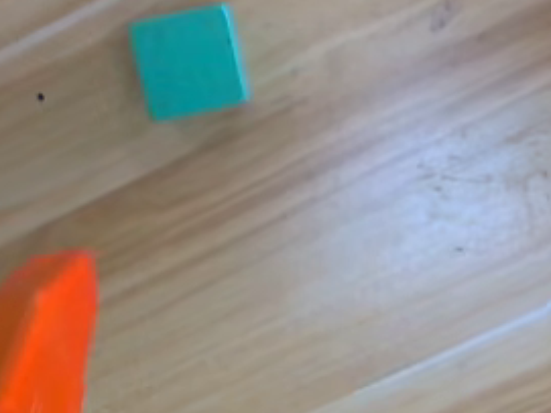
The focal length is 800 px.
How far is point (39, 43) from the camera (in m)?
0.355
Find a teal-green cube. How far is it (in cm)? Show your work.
Position in the image: (186, 49)
Edges: (138, 74), (239, 51)
Span in the image = √((239 − 138)² + (74 − 51)²) = 104 px
Physical span ≈ 4.1 cm
Depth = focal length × physical span / span in the image = 800 × 4.1 / 104 = 31.5 cm
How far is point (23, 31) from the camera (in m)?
0.353
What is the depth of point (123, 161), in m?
0.366
